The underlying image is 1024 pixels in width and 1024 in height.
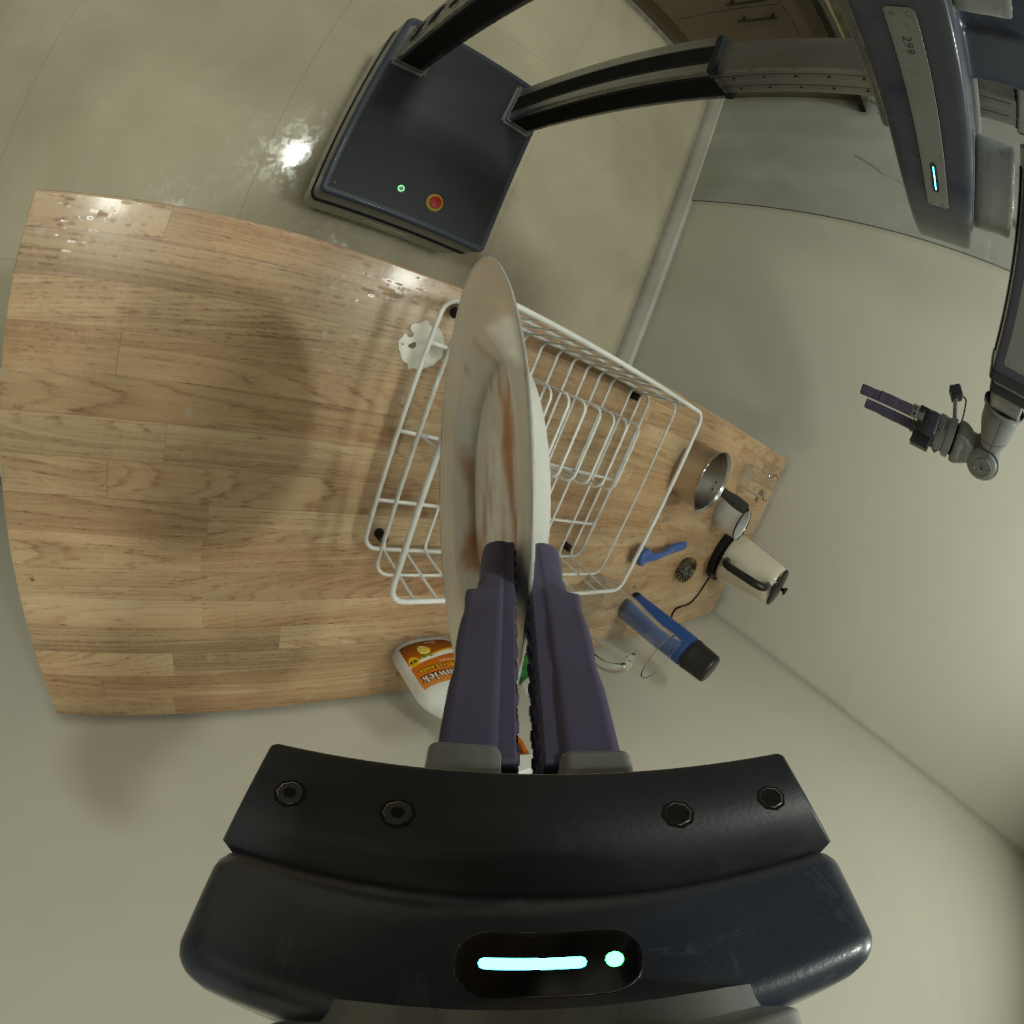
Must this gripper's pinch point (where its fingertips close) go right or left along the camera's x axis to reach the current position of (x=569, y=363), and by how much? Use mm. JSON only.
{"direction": "right", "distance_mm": 77}

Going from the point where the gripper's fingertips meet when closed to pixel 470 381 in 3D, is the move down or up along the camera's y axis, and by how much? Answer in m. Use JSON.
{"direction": "up", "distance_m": 0.103}

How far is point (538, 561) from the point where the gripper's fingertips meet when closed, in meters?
0.019

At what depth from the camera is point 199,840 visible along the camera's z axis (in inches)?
13.08

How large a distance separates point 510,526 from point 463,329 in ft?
0.430

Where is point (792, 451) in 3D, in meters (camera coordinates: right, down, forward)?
(0.964, -0.208, 1.336)

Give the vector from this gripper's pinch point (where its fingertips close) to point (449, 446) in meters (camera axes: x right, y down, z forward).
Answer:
(-0.050, -0.068, 0.167)

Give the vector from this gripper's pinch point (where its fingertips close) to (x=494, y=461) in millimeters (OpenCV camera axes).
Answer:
(-13, -48, 90)

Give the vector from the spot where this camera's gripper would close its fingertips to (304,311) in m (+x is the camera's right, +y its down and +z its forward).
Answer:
(-0.203, -0.212, 0.207)

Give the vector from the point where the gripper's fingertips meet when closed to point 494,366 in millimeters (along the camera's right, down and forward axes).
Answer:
(-13, -102, 83)

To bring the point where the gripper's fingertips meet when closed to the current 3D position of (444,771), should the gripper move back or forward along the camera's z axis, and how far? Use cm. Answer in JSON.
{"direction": "back", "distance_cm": 11.2}

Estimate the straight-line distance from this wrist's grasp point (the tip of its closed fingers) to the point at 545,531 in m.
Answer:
0.019

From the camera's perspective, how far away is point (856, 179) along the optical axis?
1.018 metres

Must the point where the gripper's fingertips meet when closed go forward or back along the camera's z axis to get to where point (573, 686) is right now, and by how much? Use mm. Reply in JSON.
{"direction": "back", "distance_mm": 78}

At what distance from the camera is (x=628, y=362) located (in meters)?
1.865

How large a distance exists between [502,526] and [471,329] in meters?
0.115

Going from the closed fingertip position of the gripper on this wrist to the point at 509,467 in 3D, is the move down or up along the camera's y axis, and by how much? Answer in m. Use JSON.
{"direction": "up", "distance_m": 0.041}

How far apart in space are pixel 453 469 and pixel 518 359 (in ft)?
0.639

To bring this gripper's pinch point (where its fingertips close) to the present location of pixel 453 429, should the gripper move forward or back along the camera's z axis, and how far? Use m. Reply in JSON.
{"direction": "forward", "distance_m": 0.155}

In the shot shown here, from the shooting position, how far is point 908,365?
1.003 m
